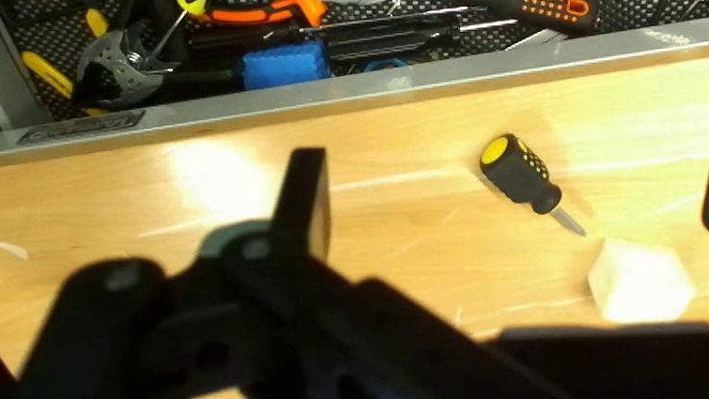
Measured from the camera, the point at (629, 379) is 9 cm away.
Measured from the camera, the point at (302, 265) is 11 cm away.
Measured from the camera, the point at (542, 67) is 53 cm away.
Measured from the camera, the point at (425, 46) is 60 cm away.
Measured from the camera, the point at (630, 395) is 8 cm away.
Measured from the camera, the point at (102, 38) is 61 cm away.
